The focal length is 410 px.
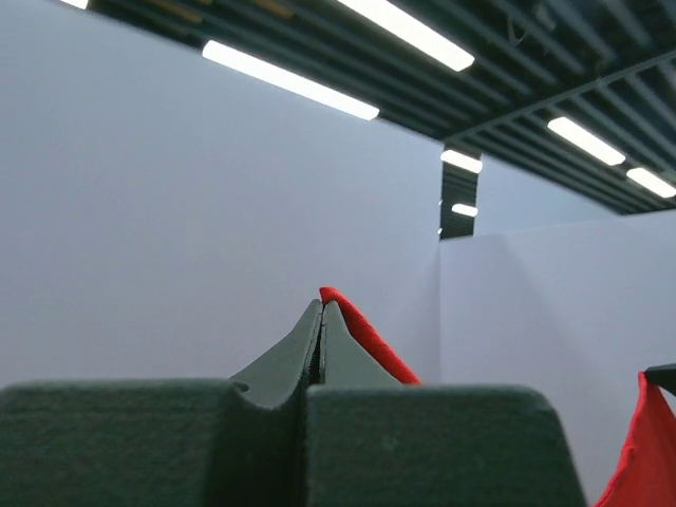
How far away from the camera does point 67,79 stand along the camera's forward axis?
65.6 cm

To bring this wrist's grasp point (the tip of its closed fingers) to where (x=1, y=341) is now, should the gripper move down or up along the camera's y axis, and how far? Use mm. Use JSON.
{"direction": "down", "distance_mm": 102}

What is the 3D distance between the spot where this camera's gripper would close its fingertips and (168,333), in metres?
0.660

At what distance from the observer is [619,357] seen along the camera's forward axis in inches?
31.82

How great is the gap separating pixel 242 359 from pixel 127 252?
28.7 centimetres

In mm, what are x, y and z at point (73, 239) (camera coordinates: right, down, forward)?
(-425, -31, 650)

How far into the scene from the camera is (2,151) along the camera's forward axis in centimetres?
60.4

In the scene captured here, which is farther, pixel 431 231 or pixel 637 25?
pixel 637 25

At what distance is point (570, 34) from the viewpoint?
264.1 centimetres

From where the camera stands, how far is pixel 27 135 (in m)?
0.622

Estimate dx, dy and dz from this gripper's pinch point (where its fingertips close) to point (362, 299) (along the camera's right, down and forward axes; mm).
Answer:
(58, 78, 833)

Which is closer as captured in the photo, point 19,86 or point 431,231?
point 19,86

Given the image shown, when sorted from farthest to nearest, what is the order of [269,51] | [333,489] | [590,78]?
[590,78] > [269,51] > [333,489]

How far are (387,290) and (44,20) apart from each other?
0.831 meters

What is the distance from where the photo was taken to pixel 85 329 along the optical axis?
654 millimetres

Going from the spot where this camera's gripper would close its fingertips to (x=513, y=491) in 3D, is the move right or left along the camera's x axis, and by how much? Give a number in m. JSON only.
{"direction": "right", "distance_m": 0.019}

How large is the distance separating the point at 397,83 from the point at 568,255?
2242 mm

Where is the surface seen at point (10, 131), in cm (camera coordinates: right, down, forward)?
(-49.3, -18.9, 61.0)

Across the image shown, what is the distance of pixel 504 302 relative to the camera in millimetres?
1003

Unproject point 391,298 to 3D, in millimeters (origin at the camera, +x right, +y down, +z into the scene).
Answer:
(126, 99, 1034)

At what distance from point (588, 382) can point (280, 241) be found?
0.701 m

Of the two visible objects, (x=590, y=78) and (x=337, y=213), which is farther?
(x=590, y=78)

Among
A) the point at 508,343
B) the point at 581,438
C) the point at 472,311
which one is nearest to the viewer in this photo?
the point at 581,438

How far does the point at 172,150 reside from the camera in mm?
745

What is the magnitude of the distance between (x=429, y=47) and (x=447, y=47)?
0.392 feet

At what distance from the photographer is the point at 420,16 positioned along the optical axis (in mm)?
2454

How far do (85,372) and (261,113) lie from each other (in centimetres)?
57.5
